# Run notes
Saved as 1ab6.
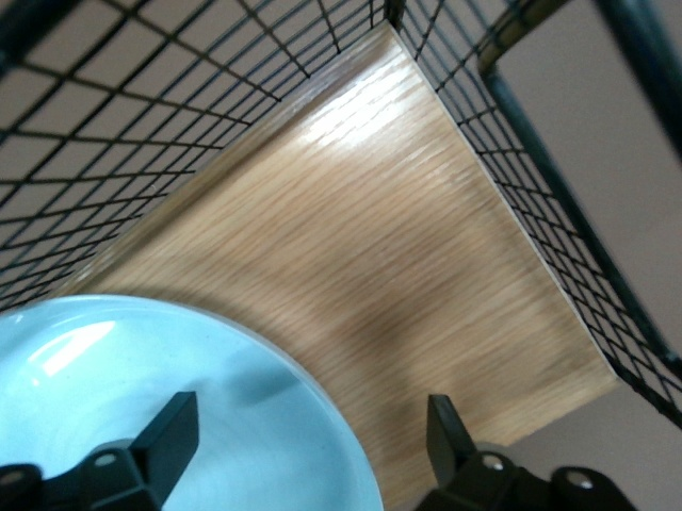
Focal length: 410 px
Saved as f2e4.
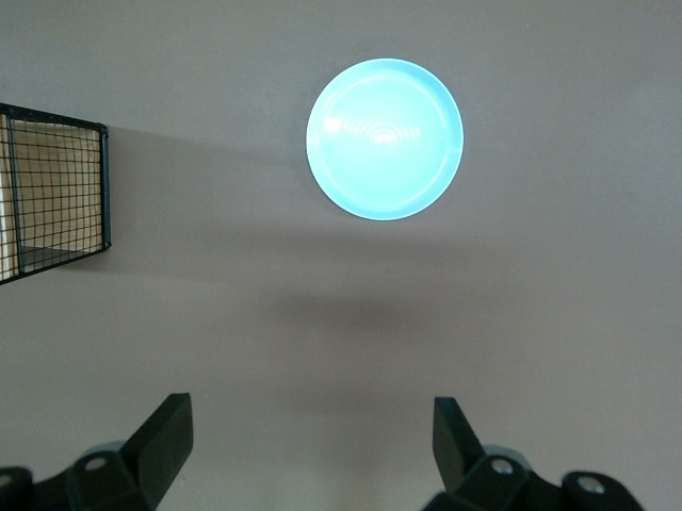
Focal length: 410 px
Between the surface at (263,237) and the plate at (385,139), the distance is 7.7 inches.
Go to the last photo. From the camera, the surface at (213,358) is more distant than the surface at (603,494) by 18.6 inches.
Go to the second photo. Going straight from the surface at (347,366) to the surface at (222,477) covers 10.3 inches.
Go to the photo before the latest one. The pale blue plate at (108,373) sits 6.1 inches from the camera.
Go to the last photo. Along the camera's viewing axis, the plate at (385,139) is 19.6 inches out.
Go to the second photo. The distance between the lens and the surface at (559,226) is 20.4 inches.
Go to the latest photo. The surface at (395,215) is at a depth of 20.0 inches.
